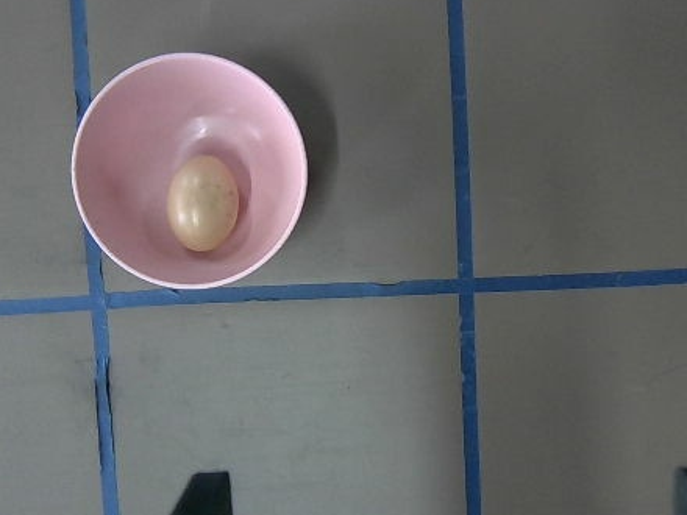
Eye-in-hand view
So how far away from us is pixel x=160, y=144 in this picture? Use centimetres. Its depth is about 46.3 cm.
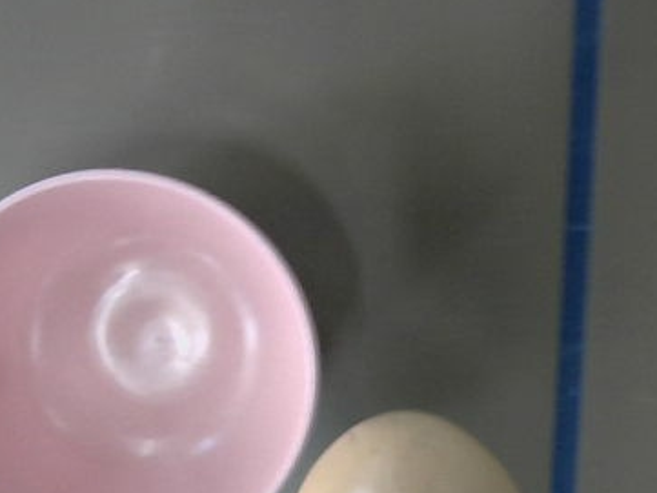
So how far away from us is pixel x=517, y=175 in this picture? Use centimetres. Its depth is about 30.9 cm.
